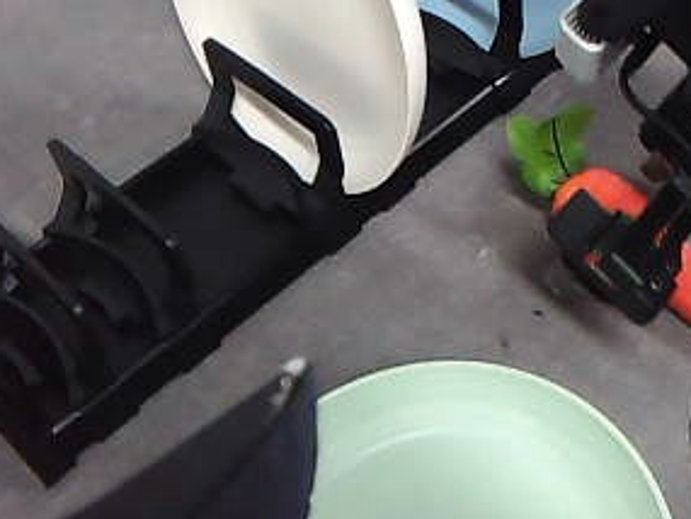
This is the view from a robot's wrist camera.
I want to know how far the carrot near (687,282) is from the rack near (83,294).
A. 30.1cm
B. 14.5cm
C. 7.0cm
Answer:
A. 30.1cm
Find the depth of the carrot near (687,282).
A. 51.5cm
B. 31.4cm
Answer:
A. 51.5cm
What's the range from the camera to the point at (93,209)?
A. 120.0cm
B. 60.4cm
Answer:
B. 60.4cm
From this vantage point, how far off is the point at (364,3)?
A. 52.4cm
B. 35.7cm
Answer:
A. 52.4cm
Can you tell how far the rack near (83,294) is from the camera?
A. 27.9cm
B. 58.4cm
Answer:
B. 58.4cm
What is the depth value of the point at (105,156)?
A. 112.8cm
B. 24.0cm
C. 40.1cm
D. 67.3cm
Answer:
D. 67.3cm
Along the viewing direction, how far away is the point at (200,512)?
A. 17.0cm
B. 9.8cm
C. 5.7cm
D. 3.3cm
Answer:
B. 9.8cm
dist the point at (200,512) to the point at (345,253)?
A. 80.1cm
B. 50.0cm
C. 128.3cm
Answer:
B. 50.0cm
